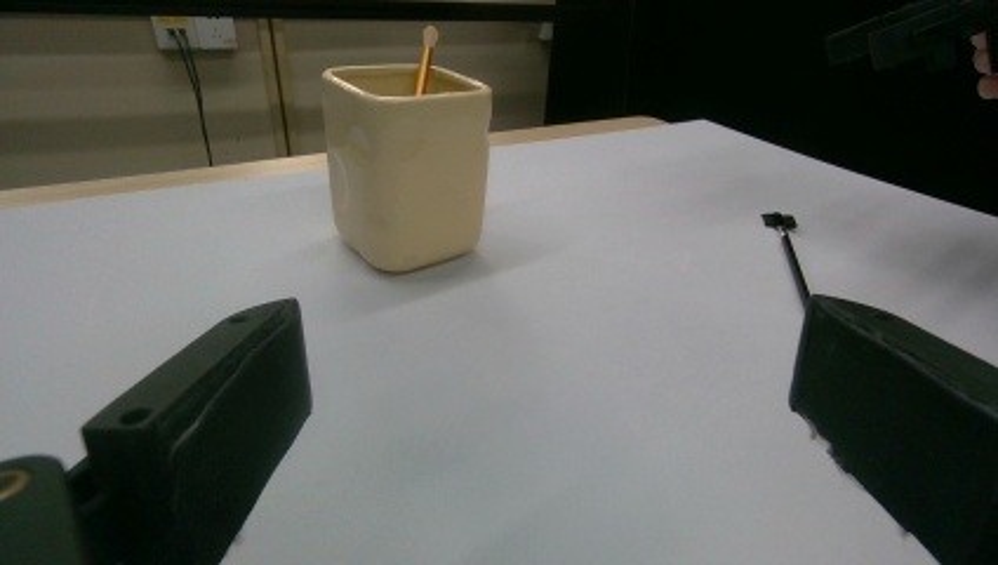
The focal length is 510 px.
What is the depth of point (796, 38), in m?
1.03
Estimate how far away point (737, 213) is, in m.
0.45
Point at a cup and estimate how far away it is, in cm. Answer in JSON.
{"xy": [406, 165], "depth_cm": 28.1}
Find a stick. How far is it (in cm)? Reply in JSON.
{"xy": [424, 60], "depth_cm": 33.6}
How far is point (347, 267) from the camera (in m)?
0.33
